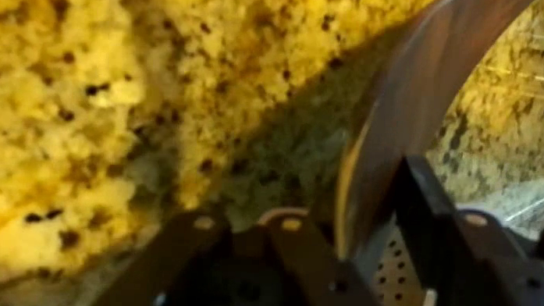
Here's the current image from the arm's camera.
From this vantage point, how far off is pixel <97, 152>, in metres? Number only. 0.15
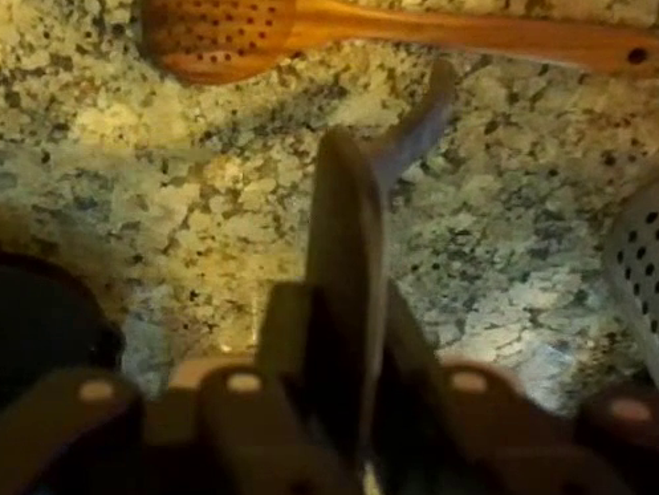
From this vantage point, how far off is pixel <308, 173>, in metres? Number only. 0.59
